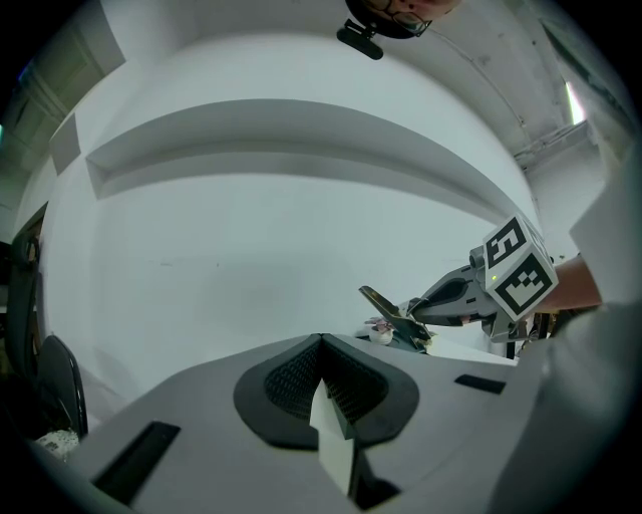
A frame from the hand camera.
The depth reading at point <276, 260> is 404 mm.
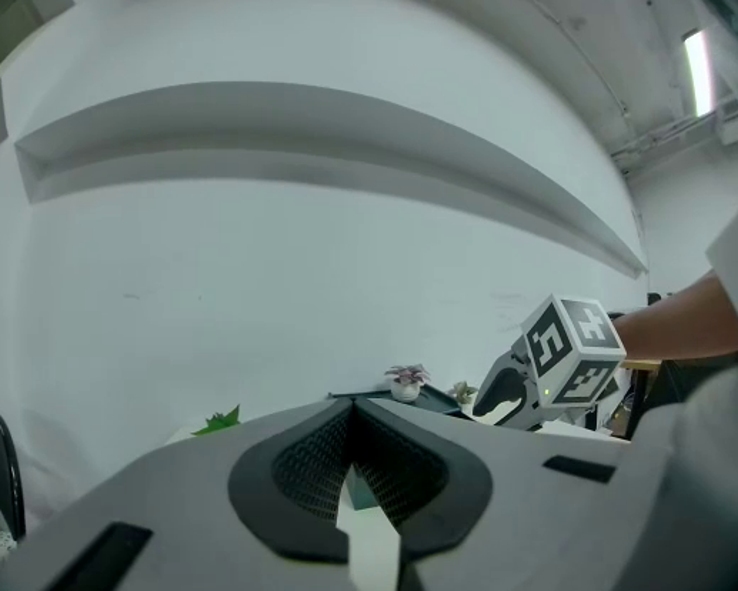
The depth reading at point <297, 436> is 68 mm.
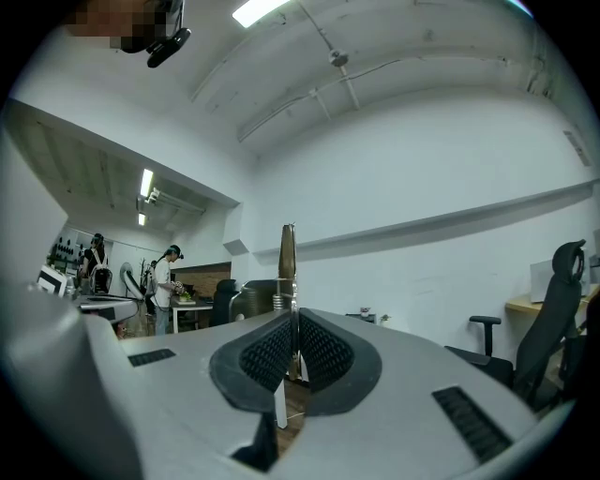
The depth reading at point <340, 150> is 1375 mm.
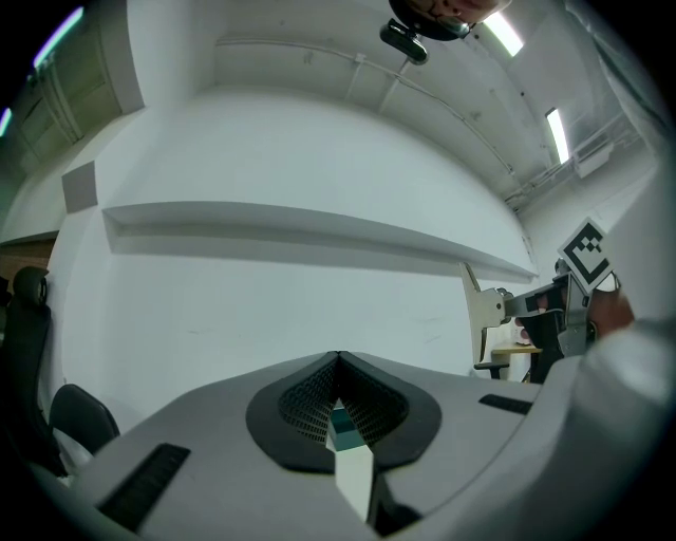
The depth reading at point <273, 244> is 650 mm.
